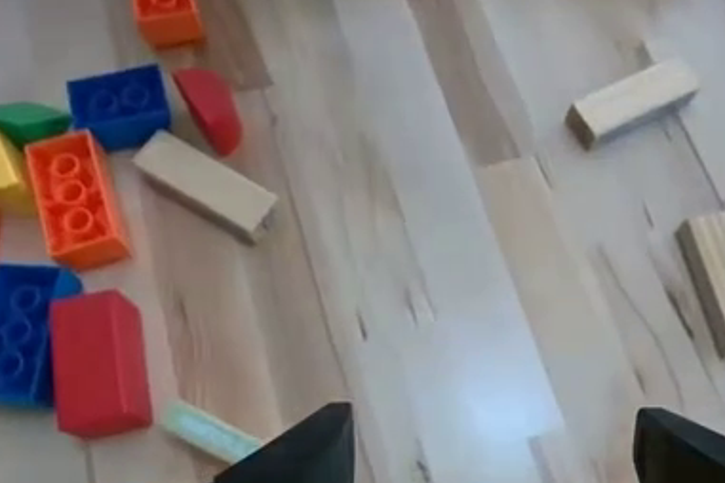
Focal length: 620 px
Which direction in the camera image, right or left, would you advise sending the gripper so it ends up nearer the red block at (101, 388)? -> left
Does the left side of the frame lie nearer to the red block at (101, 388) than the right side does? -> yes
